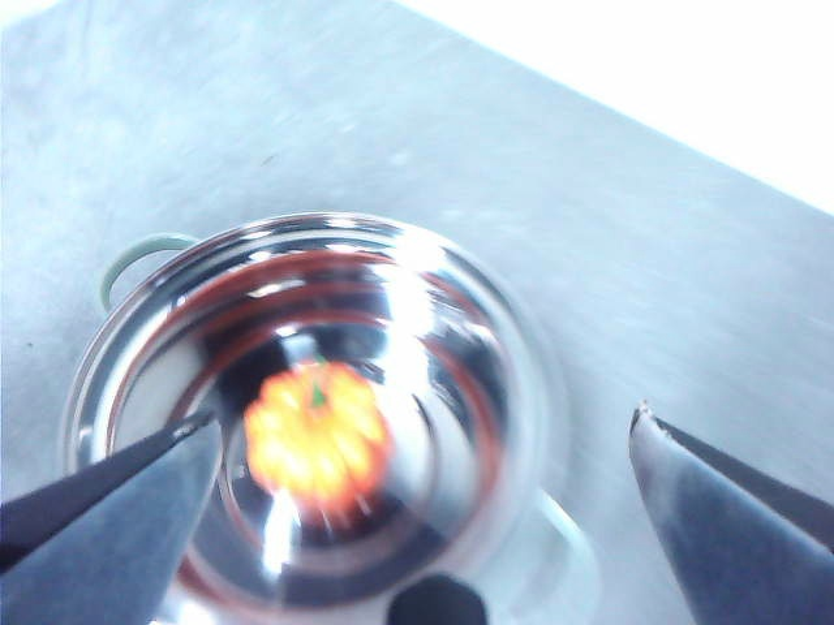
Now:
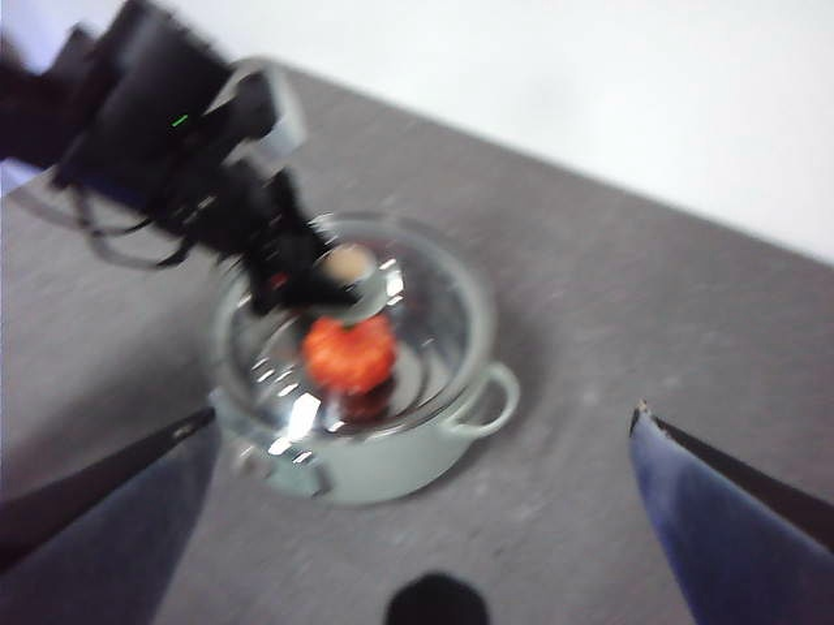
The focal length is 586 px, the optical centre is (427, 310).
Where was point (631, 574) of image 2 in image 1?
out of view
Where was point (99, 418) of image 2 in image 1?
out of view
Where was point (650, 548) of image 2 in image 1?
out of view
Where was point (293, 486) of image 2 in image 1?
out of view
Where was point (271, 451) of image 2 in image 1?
out of view
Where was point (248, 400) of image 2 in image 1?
hidden
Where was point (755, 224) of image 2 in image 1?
out of view
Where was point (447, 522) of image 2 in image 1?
out of view
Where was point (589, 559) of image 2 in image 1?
out of view
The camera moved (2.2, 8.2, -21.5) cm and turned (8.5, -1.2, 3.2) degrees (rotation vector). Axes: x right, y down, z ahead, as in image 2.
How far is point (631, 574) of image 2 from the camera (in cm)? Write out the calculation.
Same point in image 1: out of view, so can't triangulate
Depth by eye ≈ 49.1 cm
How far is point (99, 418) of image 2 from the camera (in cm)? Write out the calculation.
Same point in image 1: out of view, so can't triangulate
Depth by eye ≈ 57.7 cm
